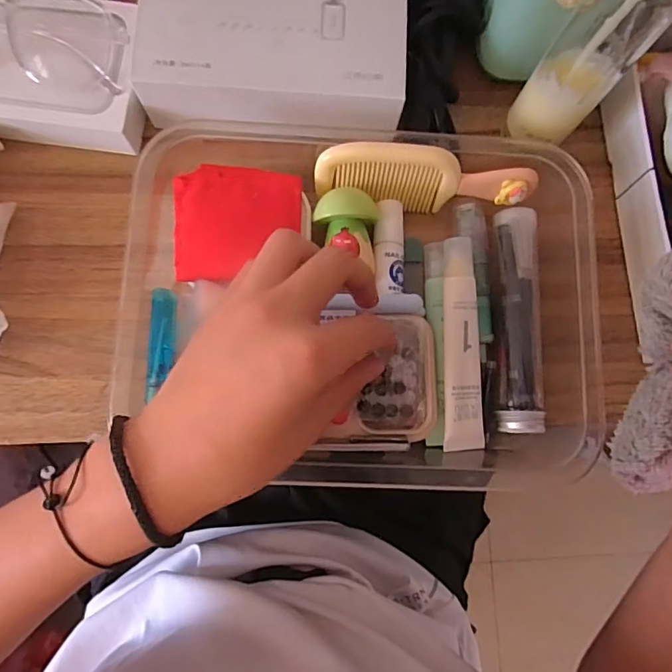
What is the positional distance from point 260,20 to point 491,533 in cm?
98.2

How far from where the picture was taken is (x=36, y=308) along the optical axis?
30.9cm

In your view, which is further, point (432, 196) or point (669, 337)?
point (432, 196)

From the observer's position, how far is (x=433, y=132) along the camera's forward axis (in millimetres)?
319

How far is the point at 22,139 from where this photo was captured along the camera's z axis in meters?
0.318

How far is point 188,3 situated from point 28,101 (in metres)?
0.118

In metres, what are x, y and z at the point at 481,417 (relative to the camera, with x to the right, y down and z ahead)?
(0.087, 0.049, 0.294)

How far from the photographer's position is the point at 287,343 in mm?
196

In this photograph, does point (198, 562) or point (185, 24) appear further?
point (198, 562)

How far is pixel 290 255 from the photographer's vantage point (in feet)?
0.756

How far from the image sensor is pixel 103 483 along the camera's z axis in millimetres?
208

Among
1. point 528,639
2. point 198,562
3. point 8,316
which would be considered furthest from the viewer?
point 528,639

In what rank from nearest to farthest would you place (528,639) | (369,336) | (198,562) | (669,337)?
1. (669,337)
2. (369,336)
3. (198,562)
4. (528,639)

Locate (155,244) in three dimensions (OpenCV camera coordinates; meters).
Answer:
(-0.109, -0.055, 0.295)

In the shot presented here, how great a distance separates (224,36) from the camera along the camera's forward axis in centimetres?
29.4

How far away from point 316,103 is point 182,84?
0.080 m

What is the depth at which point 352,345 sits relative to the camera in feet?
0.723

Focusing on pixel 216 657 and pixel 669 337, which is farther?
pixel 216 657

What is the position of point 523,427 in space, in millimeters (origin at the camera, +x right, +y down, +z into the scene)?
(110, 53, 286)

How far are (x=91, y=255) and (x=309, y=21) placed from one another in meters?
0.201

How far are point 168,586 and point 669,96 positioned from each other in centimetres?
48.1

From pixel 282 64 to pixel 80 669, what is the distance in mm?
438

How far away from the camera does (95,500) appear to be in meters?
0.206
